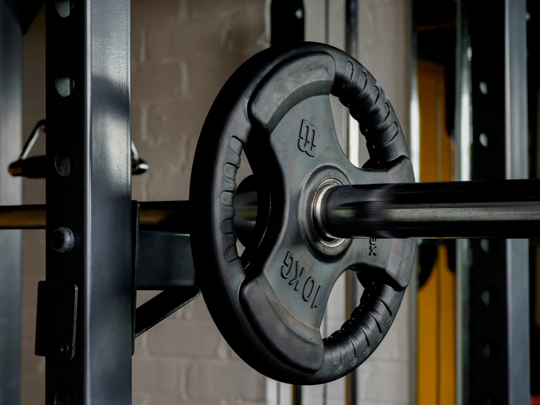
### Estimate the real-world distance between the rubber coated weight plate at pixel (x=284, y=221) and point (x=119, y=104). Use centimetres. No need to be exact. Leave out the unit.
18

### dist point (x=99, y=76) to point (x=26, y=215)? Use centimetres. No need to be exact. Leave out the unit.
27

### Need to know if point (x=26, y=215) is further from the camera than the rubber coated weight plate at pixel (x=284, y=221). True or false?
True.

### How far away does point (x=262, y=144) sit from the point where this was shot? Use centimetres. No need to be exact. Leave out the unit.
67

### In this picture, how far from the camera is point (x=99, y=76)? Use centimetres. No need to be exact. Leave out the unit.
70

